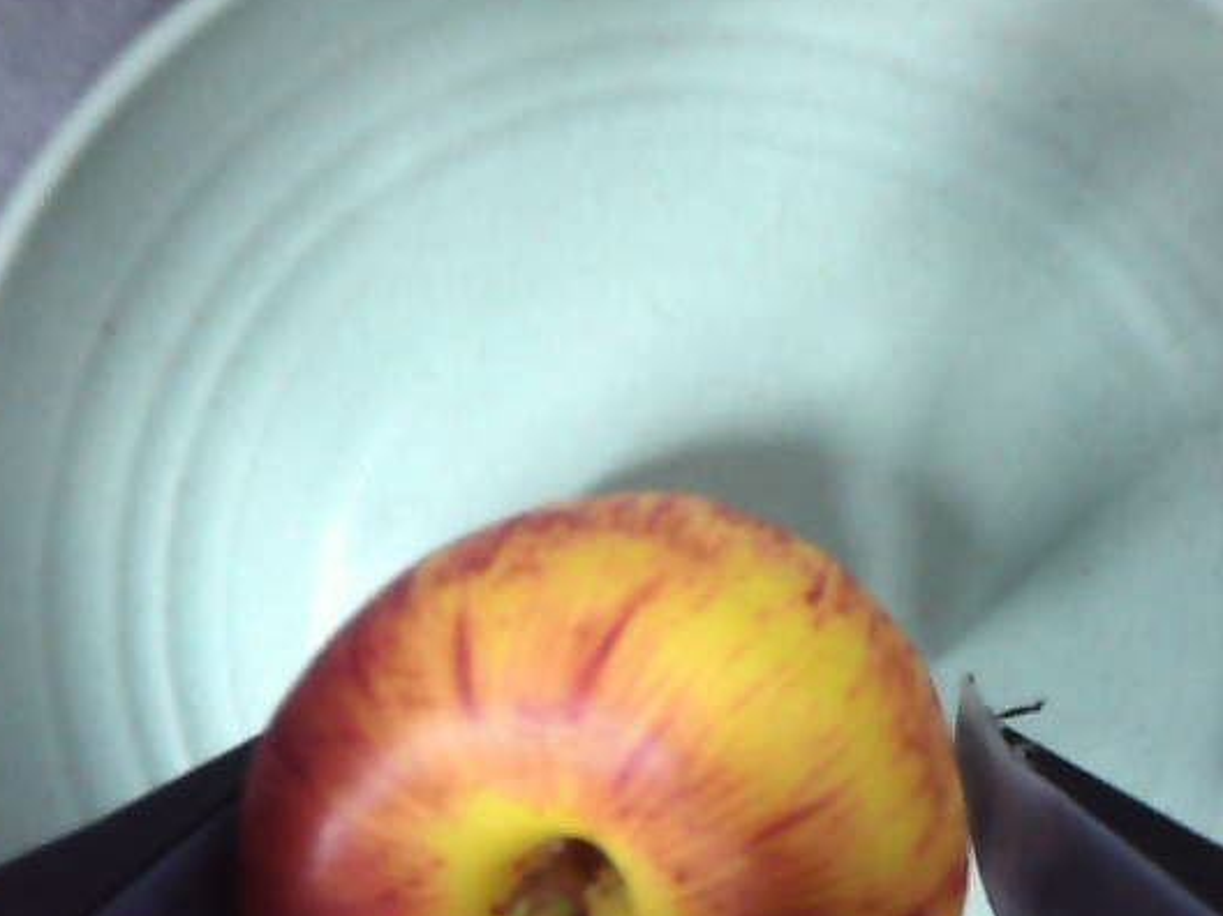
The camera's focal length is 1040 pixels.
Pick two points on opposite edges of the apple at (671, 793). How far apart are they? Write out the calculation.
Actual size: about 6.4 cm
Edge pixels: (246, 793), (960, 793)
Apparent size = 960 - 246 = 714 px
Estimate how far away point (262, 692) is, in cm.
15.2
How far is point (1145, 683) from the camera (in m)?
0.145
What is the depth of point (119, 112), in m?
0.126
